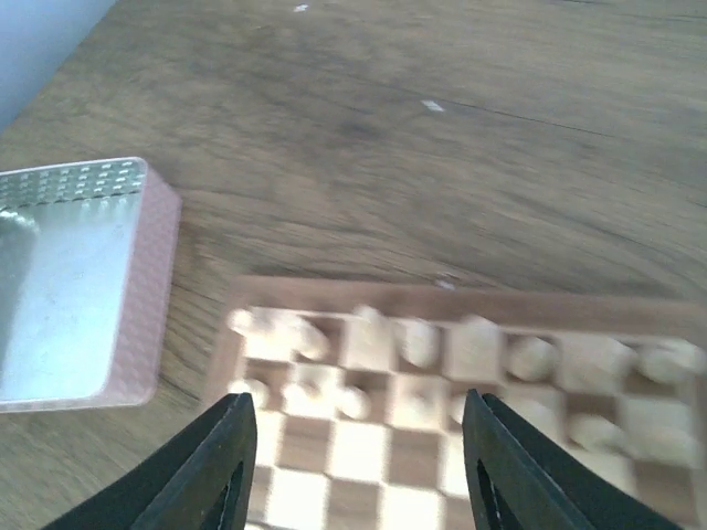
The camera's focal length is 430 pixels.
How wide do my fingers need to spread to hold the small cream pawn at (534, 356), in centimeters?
2.4
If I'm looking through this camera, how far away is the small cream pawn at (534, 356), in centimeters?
24.3
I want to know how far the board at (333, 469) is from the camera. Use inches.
9.3
